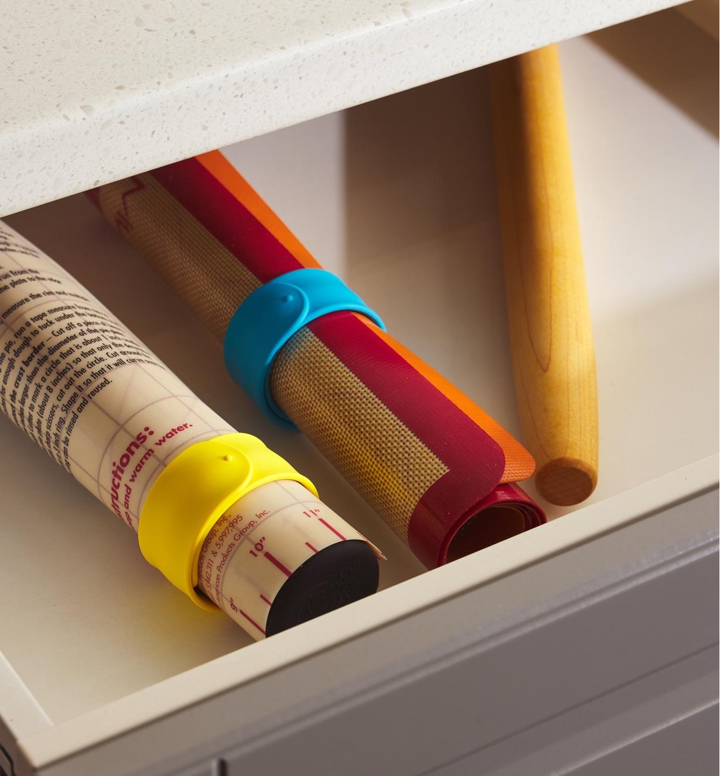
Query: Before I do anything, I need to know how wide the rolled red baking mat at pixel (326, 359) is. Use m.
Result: Best guess: 0.063 metres.
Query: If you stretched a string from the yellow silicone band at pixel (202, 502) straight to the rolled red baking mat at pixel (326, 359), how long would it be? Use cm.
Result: Around 10.5 centimetres, point to point.
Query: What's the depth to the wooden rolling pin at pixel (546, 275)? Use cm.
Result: Maybe 76.9 centimetres.
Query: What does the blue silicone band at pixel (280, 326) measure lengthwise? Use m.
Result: About 0.064 metres.
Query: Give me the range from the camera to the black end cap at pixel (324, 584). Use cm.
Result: I'd estimate 61.1 centimetres.
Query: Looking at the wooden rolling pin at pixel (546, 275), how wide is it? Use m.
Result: 0.038 metres or so.
